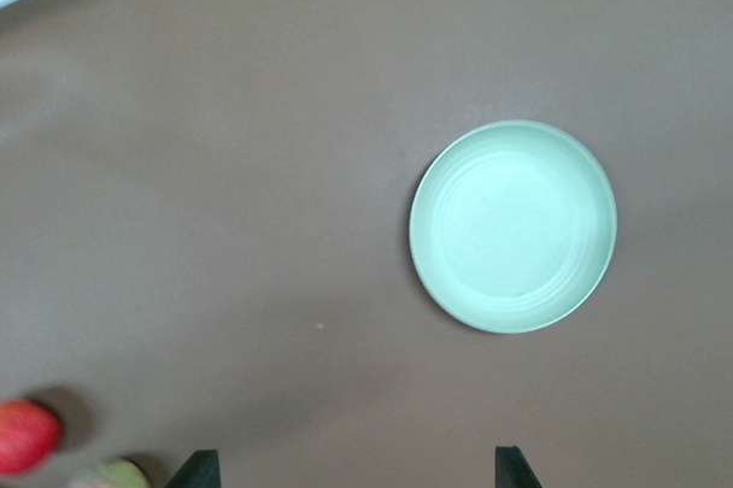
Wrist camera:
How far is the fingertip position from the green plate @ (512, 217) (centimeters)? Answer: Roughly 40.5 cm.
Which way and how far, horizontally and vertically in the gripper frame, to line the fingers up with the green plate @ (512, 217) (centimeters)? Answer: Right: 15.2 cm, then up: 9.4 cm.
